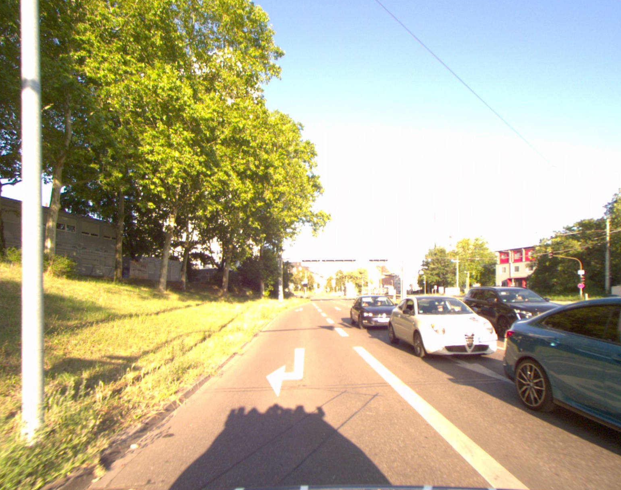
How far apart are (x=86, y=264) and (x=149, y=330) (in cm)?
2700

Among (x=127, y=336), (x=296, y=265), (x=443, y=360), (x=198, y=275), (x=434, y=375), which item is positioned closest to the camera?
(x=434, y=375)

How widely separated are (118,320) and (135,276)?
1145 inches

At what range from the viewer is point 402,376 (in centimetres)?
689

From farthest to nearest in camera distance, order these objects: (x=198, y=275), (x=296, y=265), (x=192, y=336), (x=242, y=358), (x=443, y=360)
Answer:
(x=296, y=265) → (x=198, y=275) → (x=192, y=336) → (x=242, y=358) → (x=443, y=360)

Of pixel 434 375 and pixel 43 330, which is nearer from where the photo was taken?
pixel 434 375

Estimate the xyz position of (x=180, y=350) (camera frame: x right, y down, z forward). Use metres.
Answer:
(-3.24, 2.62, 8.68)

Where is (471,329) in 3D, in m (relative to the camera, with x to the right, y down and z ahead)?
(3.51, 1.86, 7.85)

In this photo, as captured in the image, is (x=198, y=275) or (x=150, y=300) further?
(x=198, y=275)

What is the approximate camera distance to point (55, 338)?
27.2 ft

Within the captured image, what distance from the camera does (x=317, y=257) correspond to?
157ft

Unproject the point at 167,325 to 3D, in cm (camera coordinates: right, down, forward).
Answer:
(-555, 313, 1374)

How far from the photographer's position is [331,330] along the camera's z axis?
51.8ft

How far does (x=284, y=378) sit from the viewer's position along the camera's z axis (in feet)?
22.9

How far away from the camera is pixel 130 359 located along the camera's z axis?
793 cm

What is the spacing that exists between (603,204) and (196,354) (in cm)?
6318

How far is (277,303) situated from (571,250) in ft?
149

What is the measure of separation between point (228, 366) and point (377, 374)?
3.56 meters

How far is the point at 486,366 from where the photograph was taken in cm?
778

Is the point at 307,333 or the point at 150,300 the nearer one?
the point at 307,333

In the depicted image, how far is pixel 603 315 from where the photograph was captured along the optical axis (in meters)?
3.75

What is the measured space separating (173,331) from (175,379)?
25.3 ft

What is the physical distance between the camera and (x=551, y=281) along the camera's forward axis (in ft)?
192
